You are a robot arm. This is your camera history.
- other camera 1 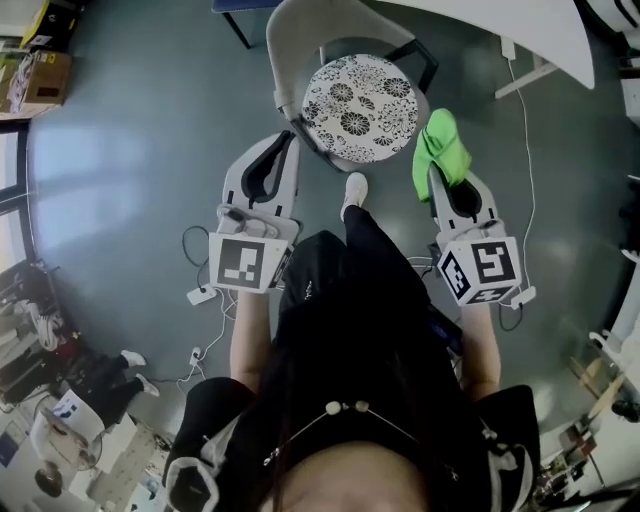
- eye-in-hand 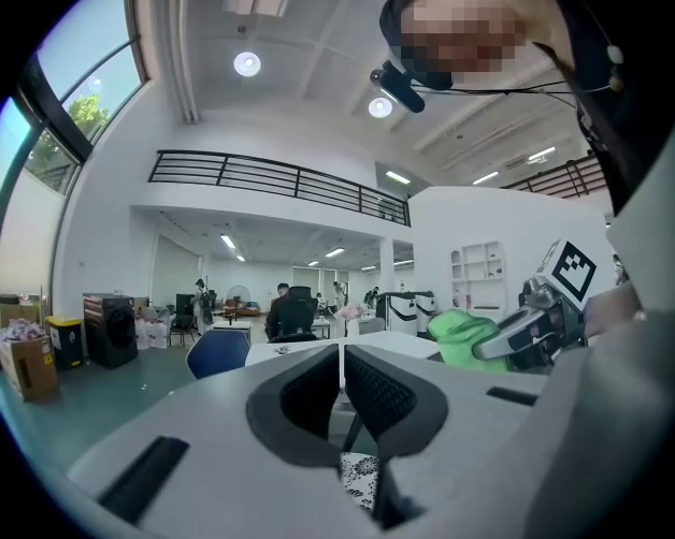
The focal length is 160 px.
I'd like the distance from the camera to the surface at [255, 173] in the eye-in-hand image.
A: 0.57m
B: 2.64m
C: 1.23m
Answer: B
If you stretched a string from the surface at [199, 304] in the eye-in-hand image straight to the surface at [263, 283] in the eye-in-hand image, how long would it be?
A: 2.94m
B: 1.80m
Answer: A
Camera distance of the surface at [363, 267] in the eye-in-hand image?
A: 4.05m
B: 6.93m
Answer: B
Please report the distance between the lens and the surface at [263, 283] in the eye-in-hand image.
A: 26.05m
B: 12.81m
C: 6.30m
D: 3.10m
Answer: C
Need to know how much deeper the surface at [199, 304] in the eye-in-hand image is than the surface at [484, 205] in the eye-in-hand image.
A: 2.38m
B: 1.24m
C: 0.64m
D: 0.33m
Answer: B
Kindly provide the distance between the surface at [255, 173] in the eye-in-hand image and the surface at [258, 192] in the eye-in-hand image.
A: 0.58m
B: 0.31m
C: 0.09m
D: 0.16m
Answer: A
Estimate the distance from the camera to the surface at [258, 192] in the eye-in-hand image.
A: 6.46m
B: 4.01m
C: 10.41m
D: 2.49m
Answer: D
